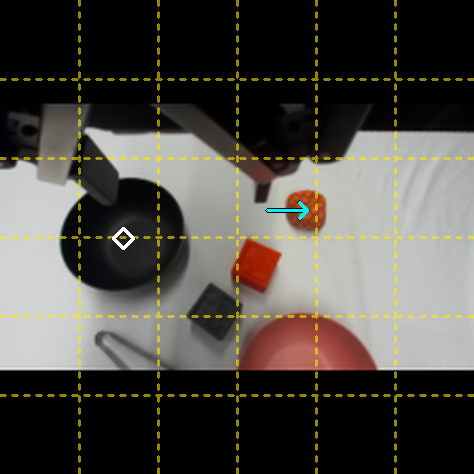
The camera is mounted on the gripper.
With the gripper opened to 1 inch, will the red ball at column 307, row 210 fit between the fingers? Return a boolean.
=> False
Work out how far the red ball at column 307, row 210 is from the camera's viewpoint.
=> 15.9 inches
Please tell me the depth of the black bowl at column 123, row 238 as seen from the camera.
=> 16.8 inches
